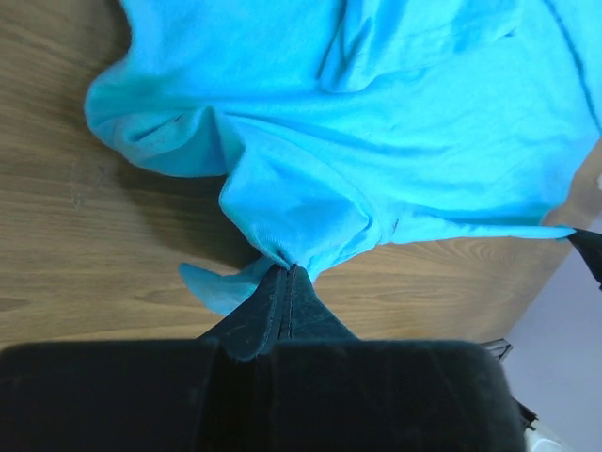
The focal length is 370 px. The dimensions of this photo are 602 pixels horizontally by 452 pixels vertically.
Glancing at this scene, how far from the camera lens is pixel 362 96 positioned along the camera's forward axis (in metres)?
0.214

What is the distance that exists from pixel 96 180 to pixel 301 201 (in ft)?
0.330

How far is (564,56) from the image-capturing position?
337mm

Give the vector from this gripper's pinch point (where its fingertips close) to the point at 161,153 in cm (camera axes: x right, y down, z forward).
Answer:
(-5.5, -4.9, 0.8)

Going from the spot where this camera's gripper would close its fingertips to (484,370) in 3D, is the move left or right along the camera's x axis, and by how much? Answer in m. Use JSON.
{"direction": "right", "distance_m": 0.022}

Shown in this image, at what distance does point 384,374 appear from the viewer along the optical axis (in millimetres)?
32

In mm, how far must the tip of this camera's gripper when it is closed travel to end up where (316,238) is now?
49

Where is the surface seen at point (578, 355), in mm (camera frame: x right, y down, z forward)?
(590, 266, 781)

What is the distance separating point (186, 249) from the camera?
210 millimetres

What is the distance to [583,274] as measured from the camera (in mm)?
779

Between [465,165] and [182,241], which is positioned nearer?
[182,241]

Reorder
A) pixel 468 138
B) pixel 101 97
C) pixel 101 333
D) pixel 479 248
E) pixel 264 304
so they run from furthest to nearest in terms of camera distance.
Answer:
pixel 479 248 → pixel 468 138 → pixel 101 333 → pixel 101 97 → pixel 264 304

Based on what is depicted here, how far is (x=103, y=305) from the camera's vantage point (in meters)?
0.197

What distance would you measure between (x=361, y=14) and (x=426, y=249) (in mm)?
257

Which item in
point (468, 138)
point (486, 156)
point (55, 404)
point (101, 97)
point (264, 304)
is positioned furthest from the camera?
point (486, 156)

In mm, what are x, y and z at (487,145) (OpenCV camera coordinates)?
(169, -79, 336)

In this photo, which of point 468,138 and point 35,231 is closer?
point 35,231

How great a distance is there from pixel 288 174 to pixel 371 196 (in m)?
0.091

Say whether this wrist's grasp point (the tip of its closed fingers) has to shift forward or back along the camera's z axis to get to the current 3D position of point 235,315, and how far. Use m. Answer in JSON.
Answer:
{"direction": "back", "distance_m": 0.057}

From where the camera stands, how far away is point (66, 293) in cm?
18.1

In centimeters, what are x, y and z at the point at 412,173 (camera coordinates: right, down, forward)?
(8.5, -4.5, 28.7)

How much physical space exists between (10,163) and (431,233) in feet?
0.986

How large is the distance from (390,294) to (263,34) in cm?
29.0

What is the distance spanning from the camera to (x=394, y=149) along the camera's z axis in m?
0.260

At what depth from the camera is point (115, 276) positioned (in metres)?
0.192

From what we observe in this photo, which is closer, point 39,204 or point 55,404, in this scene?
point 55,404

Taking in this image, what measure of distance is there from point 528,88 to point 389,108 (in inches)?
7.17
